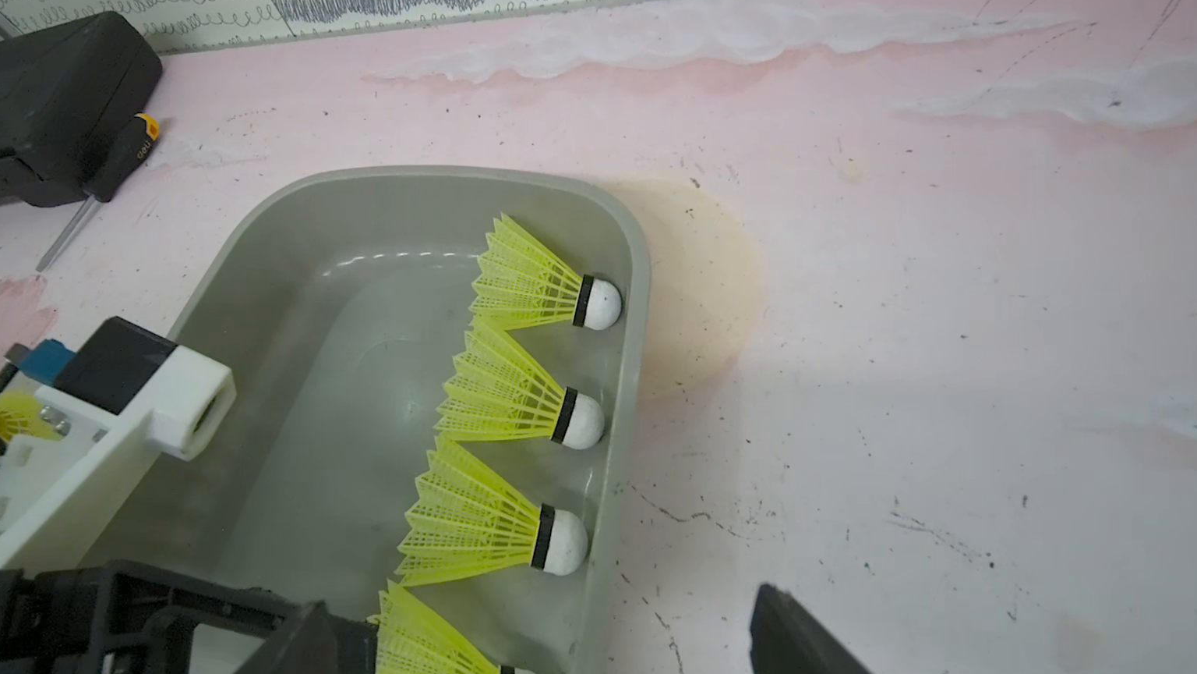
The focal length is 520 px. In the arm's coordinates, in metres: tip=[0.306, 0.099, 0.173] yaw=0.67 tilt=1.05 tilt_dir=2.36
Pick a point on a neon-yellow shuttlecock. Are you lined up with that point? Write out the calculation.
Neon-yellow shuttlecock: pixel (480, 528)
Where the gripper would land if lowered vertically: (600, 658)
Gap right in the picture ~ -0.049 m
Gap up in the picture ~ 0.044 m
Picture right, in the arm's axes = (cos(yaw), sin(yaw)) = (cos(0.67), sin(0.67)) = (0.784, 0.621)
Picture up, in the arm's axes = (-sin(yaw), cos(yaw)) = (-0.621, 0.784)
Move = gap right * picture right + gap up * picture up = -0.049 * (0.784, 0.621) + 0.044 * (-0.621, 0.784) = (-0.066, 0.004) m
Target = tip + move = (0.306, 0.099) + (-0.066, 0.004) = (0.240, 0.103) m
Length of the move = sqrt((-0.066)**2 + 0.004**2) = 0.066 m
Lined up (within 0.02 m)? 0.066 >= 0.02, so no
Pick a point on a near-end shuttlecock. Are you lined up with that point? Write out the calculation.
Near-end shuttlecock: pixel (532, 291)
Where the gripper would land if lowered vertically: (600, 658)
Gap right in the picture ~ -0.029 m
Gap up in the picture ~ 0.157 m
Picture right, in the arm's axes = (cos(yaw), sin(yaw)) = (cos(0.67), sin(0.67)) = (0.784, 0.621)
Picture up, in the arm's axes = (-sin(yaw), cos(yaw)) = (-0.621, 0.784)
Move = gap right * picture right + gap up * picture up = -0.029 * (0.784, 0.621) + 0.157 * (-0.621, 0.784) = (-0.120, 0.105) m
Target = tip + move = (0.306, 0.099) + (-0.120, 0.105) = (0.186, 0.204) m
Length of the move = sqrt((-0.120)**2 + 0.105**2) = 0.159 m
Lined up (within 0.02 m)? 0.159 >= 0.02, so no
